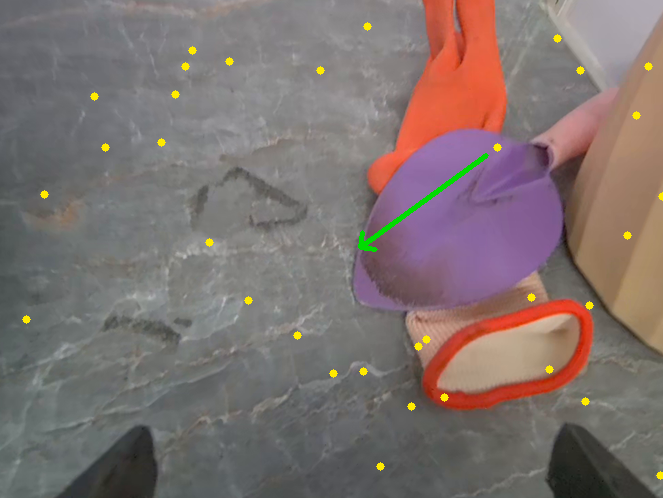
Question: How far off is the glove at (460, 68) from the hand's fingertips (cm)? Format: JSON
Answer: {"estimate_cm": 19.3}

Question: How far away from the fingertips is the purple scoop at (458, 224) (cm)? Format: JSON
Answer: {"estimate_cm": 11.8}

